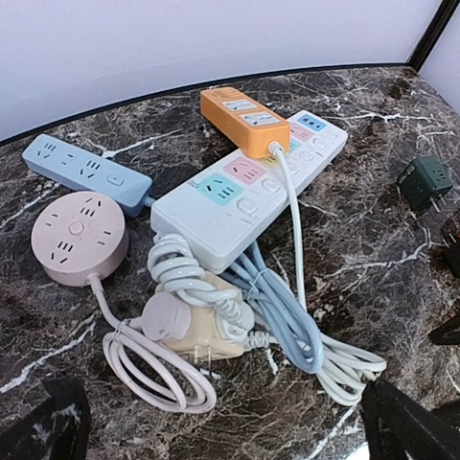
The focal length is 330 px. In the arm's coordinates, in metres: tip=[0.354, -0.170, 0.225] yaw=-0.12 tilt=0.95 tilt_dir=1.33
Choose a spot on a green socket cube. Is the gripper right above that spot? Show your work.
Green socket cube: pixel (424, 181)
Spot straight below the gripper: (196, 405)
Gap right in the picture ~ 0.300 m
Gap up in the picture ~ 0.253 m
Picture right, in the arm's axes = (cos(yaw), sin(yaw)) = (cos(-0.12), sin(-0.12)) = (0.993, -0.120)
Picture up, in the arm's axes = (-sin(yaw), cos(yaw)) = (0.120, 0.993)
Move = gap right * picture right + gap up * picture up = 0.300 * (0.993, -0.120) + 0.253 * (0.120, 0.993) = (0.328, 0.215) m
New position = tip + move = (0.354, -0.170) + (0.328, 0.215) = (0.682, 0.045) m
Distance to move = sqrt(0.328**2 + 0.215**2) = 0.392 m
Lined up (within 0.02 m)? 0.392 >= 0.02, so no
